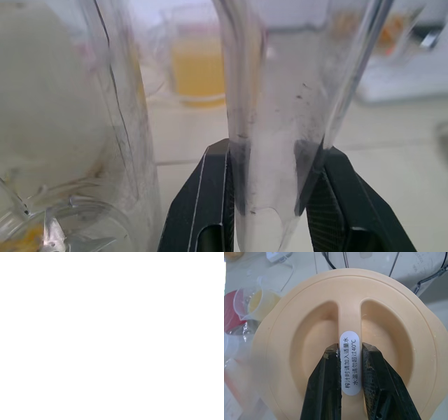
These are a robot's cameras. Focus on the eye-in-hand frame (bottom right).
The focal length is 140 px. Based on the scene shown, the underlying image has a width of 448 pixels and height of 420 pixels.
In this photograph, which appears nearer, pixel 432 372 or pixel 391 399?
pixel 391 399

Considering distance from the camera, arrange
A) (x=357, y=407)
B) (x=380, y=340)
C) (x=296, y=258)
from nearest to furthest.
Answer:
(x=357, y=407), (x=380, y=340), (x=296, y=258)

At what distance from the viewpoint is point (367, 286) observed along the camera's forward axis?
10.7cm

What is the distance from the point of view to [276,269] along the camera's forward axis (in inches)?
17.49

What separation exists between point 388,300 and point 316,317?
58 mm

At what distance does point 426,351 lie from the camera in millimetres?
95

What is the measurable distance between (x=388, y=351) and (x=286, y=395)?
0.276 ft

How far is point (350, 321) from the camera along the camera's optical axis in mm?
98

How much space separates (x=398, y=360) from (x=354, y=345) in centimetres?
4.2

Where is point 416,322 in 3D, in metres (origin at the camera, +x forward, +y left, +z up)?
(0.100, -0.059, 0.010)

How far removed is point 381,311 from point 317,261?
0.371 m

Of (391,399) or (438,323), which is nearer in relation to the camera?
(391,399)

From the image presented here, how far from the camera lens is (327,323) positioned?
0.392 feet

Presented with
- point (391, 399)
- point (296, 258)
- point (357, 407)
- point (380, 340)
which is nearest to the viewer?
point (391, 399)

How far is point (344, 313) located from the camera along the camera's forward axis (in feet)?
0.329

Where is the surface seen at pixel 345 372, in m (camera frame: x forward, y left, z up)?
(0.090, -0.007, -0.024)

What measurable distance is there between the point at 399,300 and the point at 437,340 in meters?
0.039

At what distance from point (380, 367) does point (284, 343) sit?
7.0 cm

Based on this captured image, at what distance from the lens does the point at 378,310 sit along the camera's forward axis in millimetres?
109

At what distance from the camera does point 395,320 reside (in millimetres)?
104

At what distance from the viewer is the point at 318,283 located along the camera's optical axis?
110 mm

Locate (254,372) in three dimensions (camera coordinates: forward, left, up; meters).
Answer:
(0.101, 0.059, -0.027)
